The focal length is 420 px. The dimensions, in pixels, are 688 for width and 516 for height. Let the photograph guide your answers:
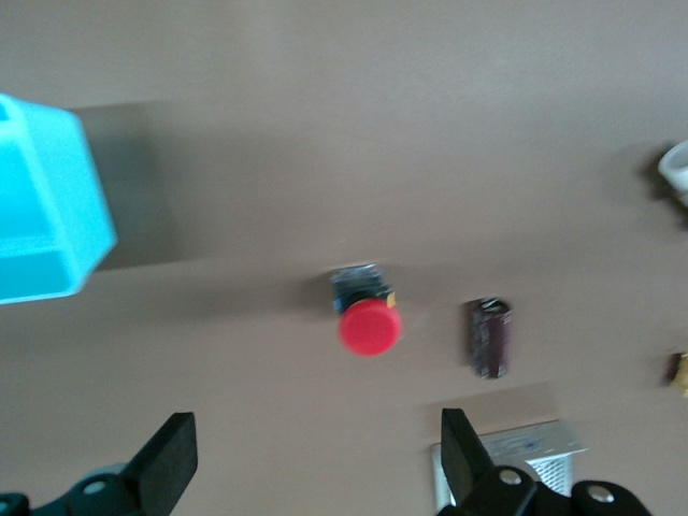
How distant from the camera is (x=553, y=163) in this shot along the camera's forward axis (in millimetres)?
313

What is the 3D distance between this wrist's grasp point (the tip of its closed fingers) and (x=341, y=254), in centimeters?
17.2

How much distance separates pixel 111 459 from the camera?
364 mm

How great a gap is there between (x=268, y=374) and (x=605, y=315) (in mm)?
298

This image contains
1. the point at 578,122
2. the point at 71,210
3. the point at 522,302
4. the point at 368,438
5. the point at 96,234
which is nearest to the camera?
the point at 71,210

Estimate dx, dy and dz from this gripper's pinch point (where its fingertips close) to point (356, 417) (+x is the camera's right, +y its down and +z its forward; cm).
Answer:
(1.8, 7.8, 21.1)

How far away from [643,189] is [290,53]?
0.288 metres

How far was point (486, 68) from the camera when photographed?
0.285 m

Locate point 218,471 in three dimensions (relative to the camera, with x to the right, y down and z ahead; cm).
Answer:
(-11.8, 19.2, 38.0)

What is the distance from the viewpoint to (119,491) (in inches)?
3.97

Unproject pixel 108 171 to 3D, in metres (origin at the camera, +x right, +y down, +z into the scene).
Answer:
(-0.164, -0.063, 0.283)

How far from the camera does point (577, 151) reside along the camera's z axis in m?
0.311

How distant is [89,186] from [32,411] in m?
0.207

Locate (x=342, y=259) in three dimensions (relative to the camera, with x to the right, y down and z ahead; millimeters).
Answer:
(-4, -2, 323)

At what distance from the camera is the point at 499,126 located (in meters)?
0.299

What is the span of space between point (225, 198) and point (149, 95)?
8.1 cm

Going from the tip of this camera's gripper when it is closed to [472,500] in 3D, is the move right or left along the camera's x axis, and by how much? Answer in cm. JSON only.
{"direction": "right", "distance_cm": 3.8}

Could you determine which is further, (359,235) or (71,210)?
(359,235)

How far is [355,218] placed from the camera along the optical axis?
31.3 cm

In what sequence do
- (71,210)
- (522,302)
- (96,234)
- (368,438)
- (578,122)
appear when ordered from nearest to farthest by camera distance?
(71,210) < (96,234) < (578,122) < (522,302) < (368,438)

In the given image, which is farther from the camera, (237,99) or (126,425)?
(126,425)

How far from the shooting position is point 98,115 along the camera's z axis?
0.271 meters

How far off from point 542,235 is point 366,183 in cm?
15.0

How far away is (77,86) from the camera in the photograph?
26.5 centimetres

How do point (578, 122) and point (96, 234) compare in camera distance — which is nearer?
point (96, 234)

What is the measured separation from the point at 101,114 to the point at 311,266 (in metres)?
0.175

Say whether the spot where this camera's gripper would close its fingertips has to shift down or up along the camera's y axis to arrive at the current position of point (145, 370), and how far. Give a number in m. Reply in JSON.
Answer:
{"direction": "down", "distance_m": 0.026}
